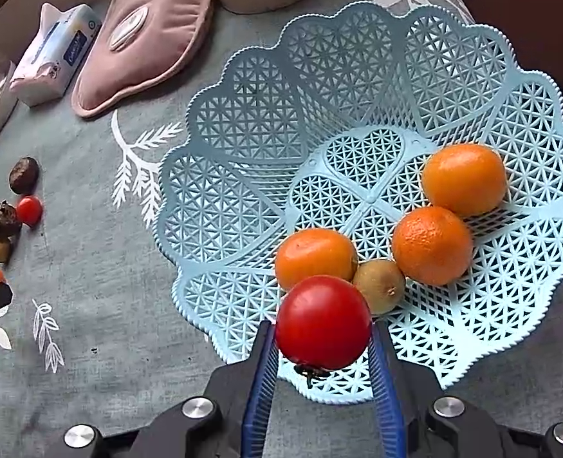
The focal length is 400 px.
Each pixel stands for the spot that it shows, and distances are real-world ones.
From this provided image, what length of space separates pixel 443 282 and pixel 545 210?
61 mm

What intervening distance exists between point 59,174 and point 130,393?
0.23 metres

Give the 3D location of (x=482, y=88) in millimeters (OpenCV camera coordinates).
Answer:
(111, -80, 192)

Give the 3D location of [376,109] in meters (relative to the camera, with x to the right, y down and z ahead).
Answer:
(0.059, -0.076, 0.239)

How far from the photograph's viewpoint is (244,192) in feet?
0.79

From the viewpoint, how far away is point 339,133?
24.8cm

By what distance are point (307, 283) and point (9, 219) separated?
1.226ft

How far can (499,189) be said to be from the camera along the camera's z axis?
169mm

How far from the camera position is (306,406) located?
0.639ft

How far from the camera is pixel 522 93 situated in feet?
0.56

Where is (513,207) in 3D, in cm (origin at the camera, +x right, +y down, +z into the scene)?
(11.7, -1.2, 17.5)

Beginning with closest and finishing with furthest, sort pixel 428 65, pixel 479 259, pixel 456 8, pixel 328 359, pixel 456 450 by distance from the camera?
pixel 456 450 → pixel 328 359 → pixel 479 259 → pixel 428 65 → pixel 456 8

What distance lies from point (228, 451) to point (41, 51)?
1.692 feet

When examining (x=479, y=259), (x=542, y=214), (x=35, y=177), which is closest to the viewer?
(x=542, y=214)

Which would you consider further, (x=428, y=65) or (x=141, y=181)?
(x=141, y=181)

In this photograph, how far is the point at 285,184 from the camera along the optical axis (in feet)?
0.81

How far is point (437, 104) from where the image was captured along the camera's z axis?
0.710 feet

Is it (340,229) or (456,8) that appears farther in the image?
(456,8)

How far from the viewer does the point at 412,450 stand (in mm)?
68

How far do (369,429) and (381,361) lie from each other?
10.2cm

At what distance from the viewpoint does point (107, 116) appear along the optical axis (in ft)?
1.14

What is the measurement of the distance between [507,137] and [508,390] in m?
0.13

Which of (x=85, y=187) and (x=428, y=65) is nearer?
(x=428, y=65)
